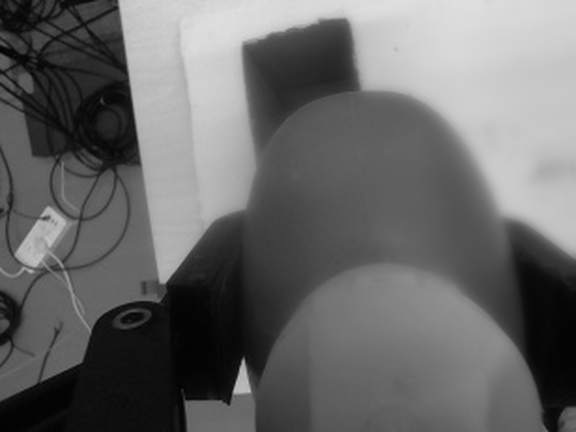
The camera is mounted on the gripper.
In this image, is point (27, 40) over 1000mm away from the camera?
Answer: yes
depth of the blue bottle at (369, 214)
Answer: Looks like 75mm.
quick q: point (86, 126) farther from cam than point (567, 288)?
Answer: yes
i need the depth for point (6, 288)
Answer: The depth is 1540mm.
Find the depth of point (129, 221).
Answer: 1430mm or so.
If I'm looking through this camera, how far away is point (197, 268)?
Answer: Somewhere near 81mm.
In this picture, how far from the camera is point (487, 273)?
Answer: That's 76mm.
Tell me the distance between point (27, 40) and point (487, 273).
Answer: 1768mm or so.
